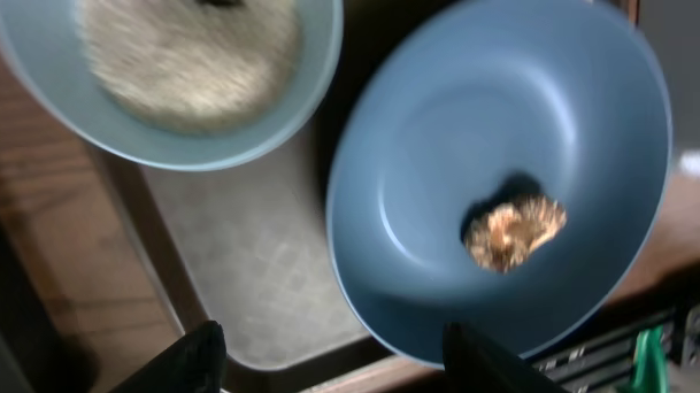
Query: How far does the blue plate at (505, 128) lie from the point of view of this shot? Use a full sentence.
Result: The blue plate sits 23.0 cm from the camera.
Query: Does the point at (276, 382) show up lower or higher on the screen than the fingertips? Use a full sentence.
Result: In the picture, the point at (276, 382) appears lower than the fingertips.
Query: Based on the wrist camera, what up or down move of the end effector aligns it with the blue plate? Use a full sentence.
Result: In the eye-in-hand camera, the up/down gap between the gripper's aim and the blue plate is 1.5 cm up.
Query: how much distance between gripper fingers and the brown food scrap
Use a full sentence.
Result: From the end effector fingertips to the brown food scrap it is 17.7 cm.
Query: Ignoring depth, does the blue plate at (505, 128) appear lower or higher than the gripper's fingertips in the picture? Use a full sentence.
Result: In the picture, the blue plate at (505, 128) appears higher than the gripper's fingertips.
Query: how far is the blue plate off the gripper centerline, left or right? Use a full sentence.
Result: The left/right gap between the gripper fingers and the blue plate measures 10.5 cm to the right.
